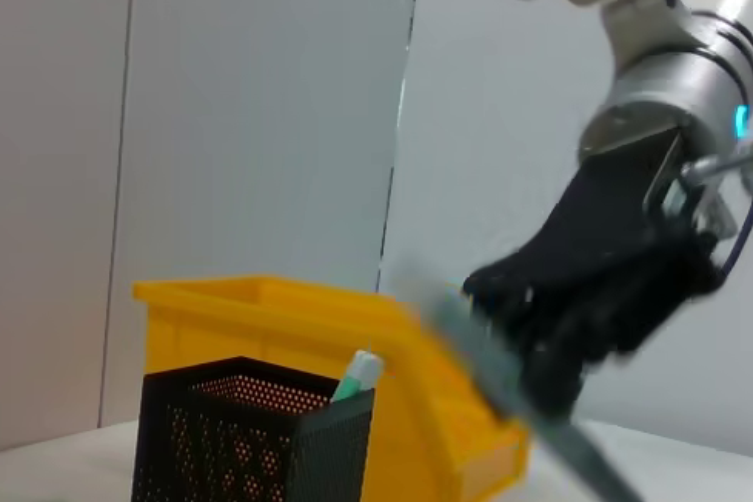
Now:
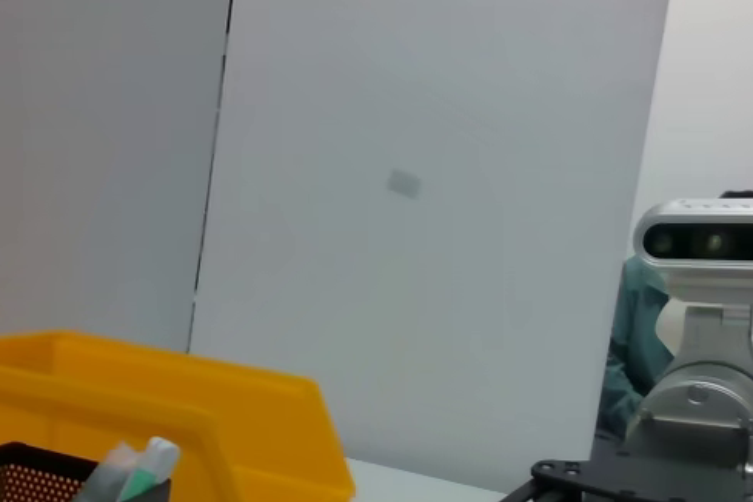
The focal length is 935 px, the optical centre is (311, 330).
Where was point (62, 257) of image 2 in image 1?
[263, 212]
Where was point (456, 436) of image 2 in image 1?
[642, 387]
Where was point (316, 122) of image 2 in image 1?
[501, 77]
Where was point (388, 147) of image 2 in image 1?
[574, 98]
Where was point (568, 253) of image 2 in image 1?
out of view
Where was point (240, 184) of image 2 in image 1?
[425, 141]
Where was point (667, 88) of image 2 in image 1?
out of view
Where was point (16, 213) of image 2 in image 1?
[225, 171]
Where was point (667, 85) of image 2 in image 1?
out of view
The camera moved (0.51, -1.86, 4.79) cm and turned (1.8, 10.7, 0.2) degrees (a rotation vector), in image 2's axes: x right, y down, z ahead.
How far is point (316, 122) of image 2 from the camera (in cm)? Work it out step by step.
In image 1: (501, 77)
Lens distortion: small
Corrected for the turn = (501, 77) rotated by (-1.8, -10.7, -0.2) degrees = (322, 113)
Parallax in y = 113 - 122 = -9 px, too small to triangulate
Estimated depth ≈ 90.6 cm
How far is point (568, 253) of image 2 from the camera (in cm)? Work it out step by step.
In image 1: out of view, so can't triangulate
Estimated depth ≈ 84.9 cm
